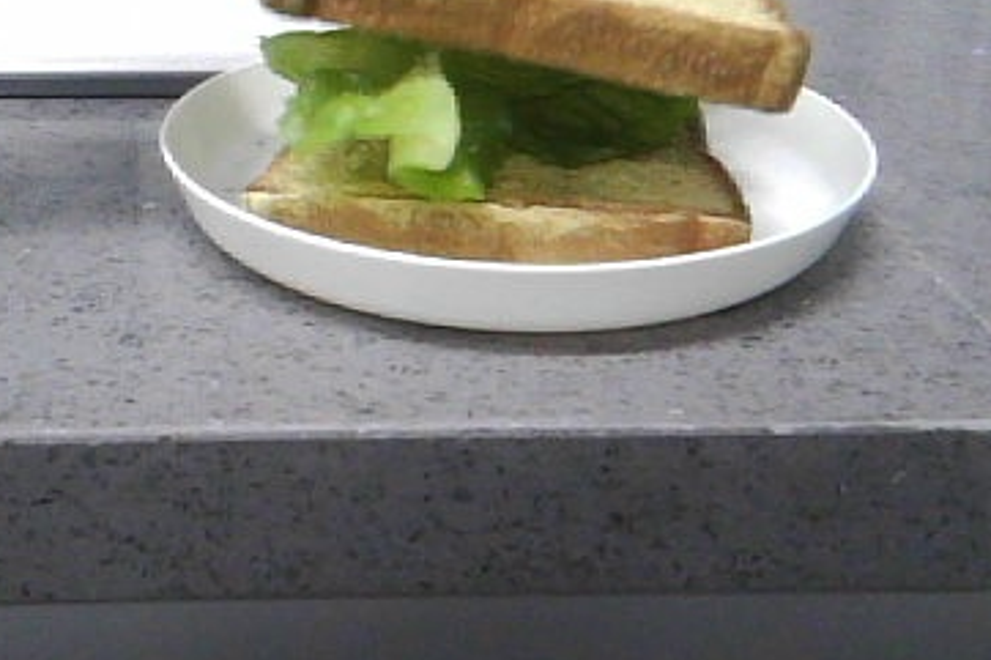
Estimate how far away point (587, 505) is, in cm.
26.7
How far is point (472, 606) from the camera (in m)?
0.302
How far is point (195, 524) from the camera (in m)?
0.267
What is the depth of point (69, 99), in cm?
44.3
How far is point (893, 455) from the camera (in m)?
0.265
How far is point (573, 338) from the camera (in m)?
0.287
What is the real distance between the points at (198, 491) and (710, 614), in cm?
12.4
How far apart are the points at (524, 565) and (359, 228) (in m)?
0.085
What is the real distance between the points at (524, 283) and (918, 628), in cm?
12.8
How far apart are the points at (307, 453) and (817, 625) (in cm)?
13.2
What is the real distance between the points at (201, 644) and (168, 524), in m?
0.050
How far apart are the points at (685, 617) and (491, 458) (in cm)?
7.7
